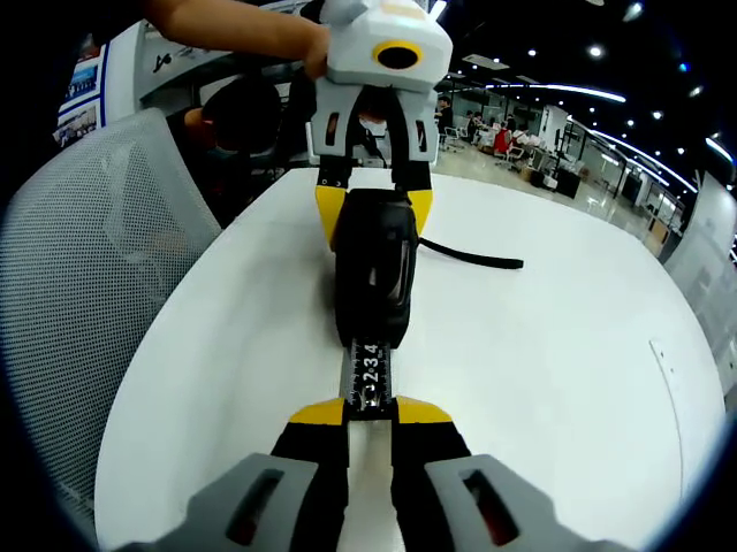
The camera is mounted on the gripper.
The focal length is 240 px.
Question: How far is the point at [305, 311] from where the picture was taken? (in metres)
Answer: Looks like 0.182 m.

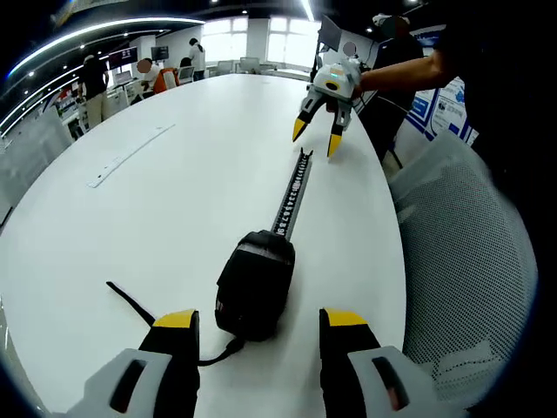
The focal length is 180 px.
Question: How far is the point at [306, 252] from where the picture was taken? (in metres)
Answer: Looks like 0.221 m.

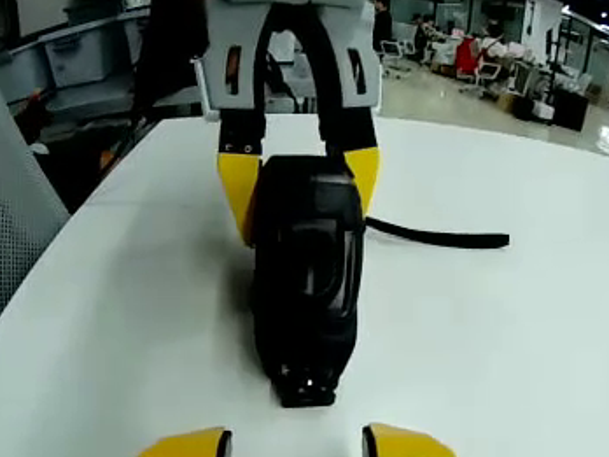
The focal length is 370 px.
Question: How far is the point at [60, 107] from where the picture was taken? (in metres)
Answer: Looks like 0.966 m.

